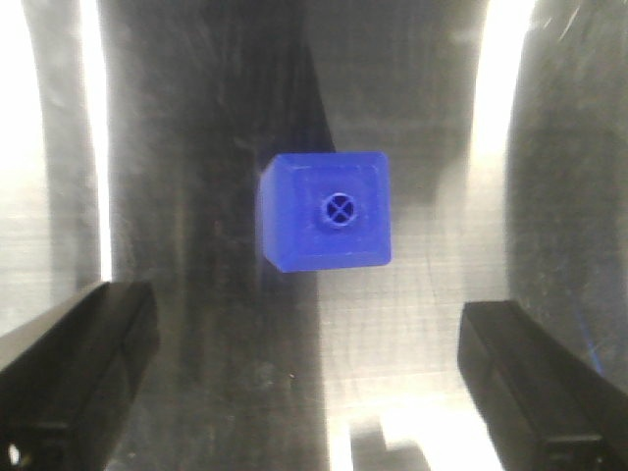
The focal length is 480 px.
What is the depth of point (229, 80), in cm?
24.6
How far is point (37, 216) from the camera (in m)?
0.23
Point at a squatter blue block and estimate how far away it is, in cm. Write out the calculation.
Location: (324, 201)
Edges: (323, 154), (326, 268)
Apparent size = sqrt((326 - 323)^2 + (268 - 154)^2) = 114 px
Actual size: about 4.3 cm
Depth = focal length * actual size / apparent size = 480 * 4.3 / 114 = 18.1 cm
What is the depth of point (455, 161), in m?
0.27
